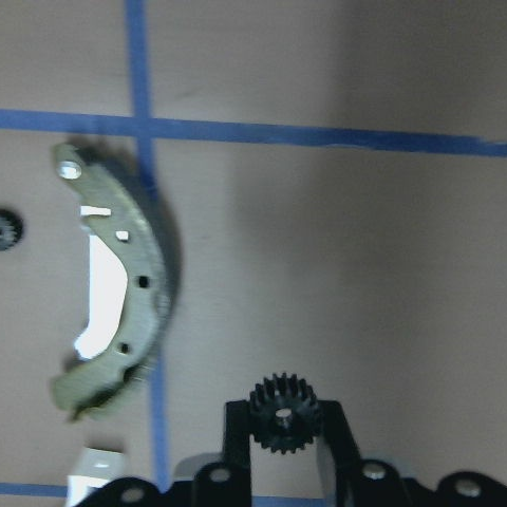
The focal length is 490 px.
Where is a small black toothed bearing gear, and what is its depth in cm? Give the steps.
Location: (285, 412)
Edges: (281, 375), (289, 451)
Span in the image = √((289 − 281)² + (451 − 375)²) = 76 px
Real span ≈ 2.3 cm
Depth = focal length × real span ÷ span in the image = 490 × 2.3 ÷ 76 = 14.8 cm
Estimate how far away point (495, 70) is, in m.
0.22
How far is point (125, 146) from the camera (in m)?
0.23
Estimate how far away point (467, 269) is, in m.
0.25
